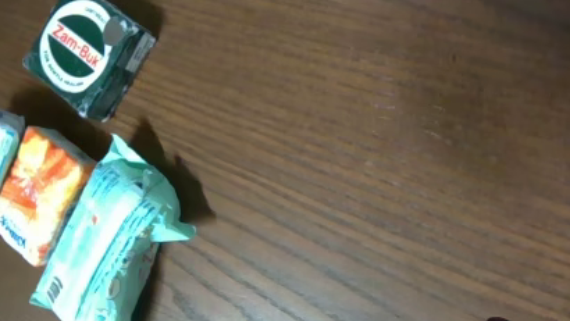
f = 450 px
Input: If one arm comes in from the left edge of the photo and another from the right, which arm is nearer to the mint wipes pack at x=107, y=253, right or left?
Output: left
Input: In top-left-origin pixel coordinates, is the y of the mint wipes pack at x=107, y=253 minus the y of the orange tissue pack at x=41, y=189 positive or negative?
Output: positive
